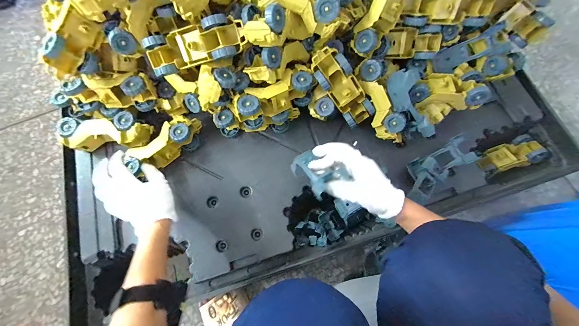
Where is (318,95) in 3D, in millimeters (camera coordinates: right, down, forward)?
(60, -139, 503)

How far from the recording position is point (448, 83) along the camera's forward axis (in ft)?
1.530

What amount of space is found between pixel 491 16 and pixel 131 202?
73.2cm

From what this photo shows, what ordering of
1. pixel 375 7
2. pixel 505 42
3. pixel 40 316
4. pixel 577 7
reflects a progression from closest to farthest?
1. pixel 375 7
2. pixel 505 42
3. pixel 40 316
4. pixel 577 7

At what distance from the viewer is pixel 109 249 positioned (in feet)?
1.565

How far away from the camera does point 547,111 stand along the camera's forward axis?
51.0 cm

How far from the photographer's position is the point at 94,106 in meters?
0.489

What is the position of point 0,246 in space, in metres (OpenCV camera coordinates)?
(-0.717, 0.207, 0.605)

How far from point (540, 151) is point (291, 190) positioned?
1.796 ft

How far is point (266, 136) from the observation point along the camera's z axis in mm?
540

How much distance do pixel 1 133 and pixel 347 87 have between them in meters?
0.953

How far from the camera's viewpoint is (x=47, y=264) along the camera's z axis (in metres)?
0.598

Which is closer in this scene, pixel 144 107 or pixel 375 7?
pixel 375 7

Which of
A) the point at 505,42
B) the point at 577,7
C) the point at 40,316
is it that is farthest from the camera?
the point at 577,7

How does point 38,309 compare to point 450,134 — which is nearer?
point 450,134

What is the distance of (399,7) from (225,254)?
1.810 ft

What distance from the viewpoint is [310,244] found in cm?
50.3

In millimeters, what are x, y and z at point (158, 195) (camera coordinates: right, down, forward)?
(-221, 55, 410)

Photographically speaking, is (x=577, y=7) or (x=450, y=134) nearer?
(x=450, y=134)

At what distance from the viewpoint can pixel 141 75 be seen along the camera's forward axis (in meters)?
0.470

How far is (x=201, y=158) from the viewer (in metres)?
0.530

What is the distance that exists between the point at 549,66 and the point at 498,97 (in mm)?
268

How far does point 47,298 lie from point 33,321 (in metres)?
0.048
